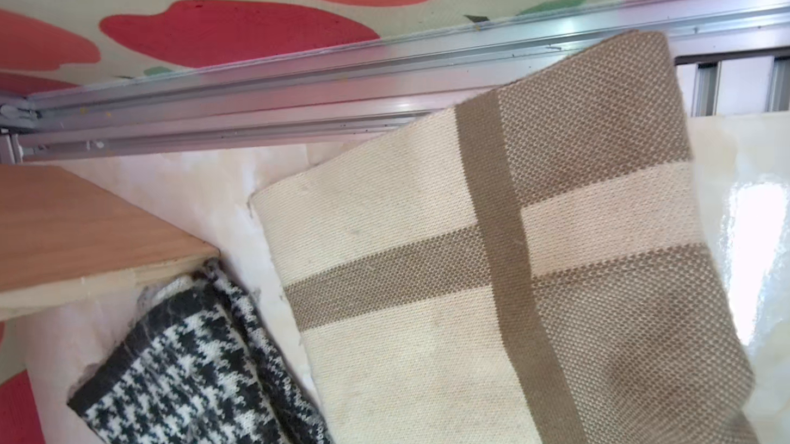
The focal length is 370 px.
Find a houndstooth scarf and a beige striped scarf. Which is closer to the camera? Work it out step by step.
Houndstooth scarf: pixel (192, 395), depth: about 25.6 cm
Beige striped scarf: pixel (429, 378), depth: about 21.0 cm
Compare the depths: 21.0 < 25.6
Closer to the camera: beige striped scarf
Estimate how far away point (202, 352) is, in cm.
24.6
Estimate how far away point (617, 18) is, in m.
0.194
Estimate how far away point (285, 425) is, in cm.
26.3
